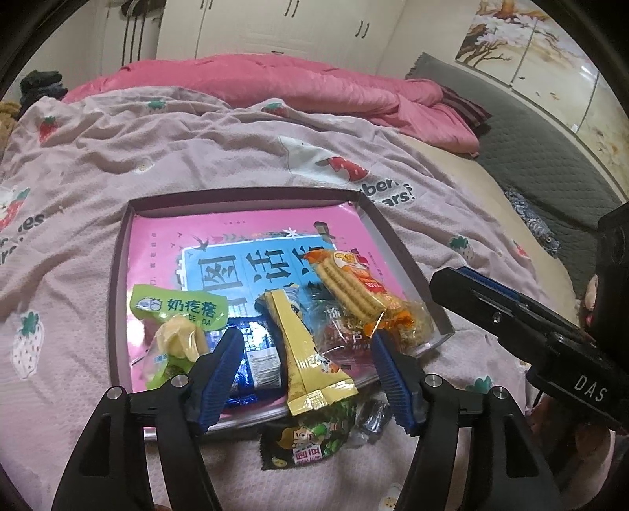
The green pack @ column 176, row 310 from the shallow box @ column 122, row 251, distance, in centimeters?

approx 9.8 cm

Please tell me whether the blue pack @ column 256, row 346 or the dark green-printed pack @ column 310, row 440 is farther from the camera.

The blue pack is further away.

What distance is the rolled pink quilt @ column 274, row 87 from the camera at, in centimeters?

Approximately 50.1 cm.

